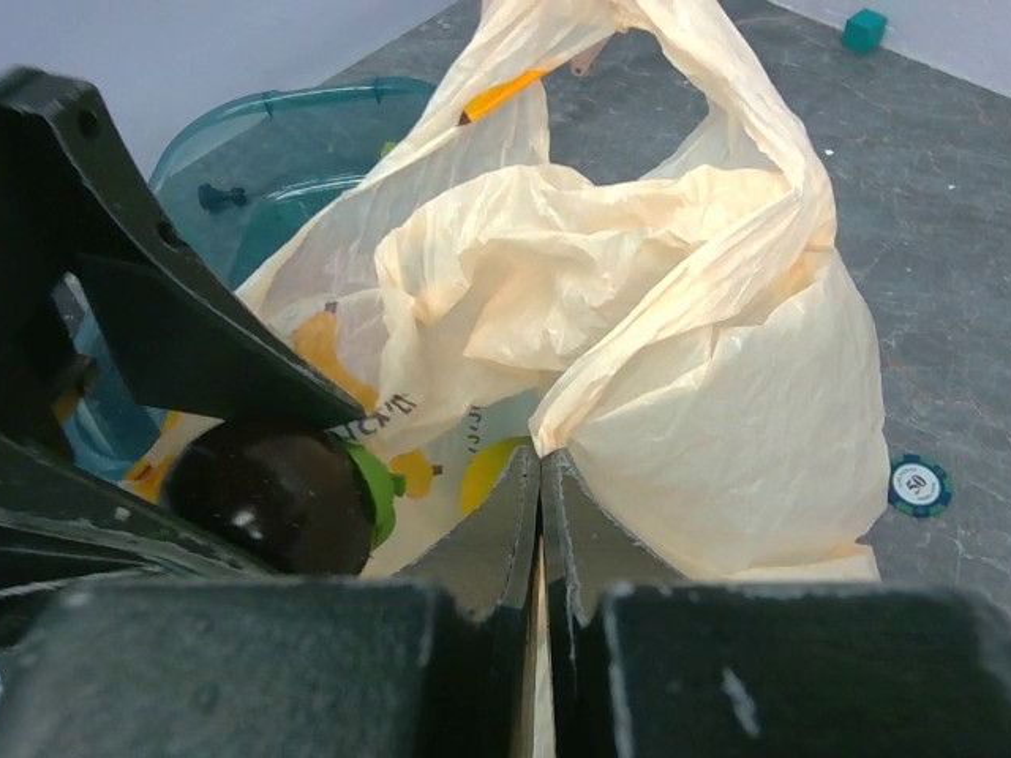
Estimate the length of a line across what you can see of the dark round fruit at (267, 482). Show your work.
True size ~ 5.9 cm
Opposite edges: (192, 442), (370, 538)
Apparent size = sqrt((370 - 192)**2 + (538 - 442)**2) = 202 px
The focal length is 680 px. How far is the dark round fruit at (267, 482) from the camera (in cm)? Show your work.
Distance = focal length * true size / apparent size = 680 * 5.9 / 202 = 19.9 cm
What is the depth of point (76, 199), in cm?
16.9
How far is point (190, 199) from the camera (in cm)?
60.1
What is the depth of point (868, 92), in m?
0.602
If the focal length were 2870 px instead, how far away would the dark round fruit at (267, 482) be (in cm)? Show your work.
Distance = focal length * true size / apparent size = 2870 * 5.9 / 202 = 83.8 cm
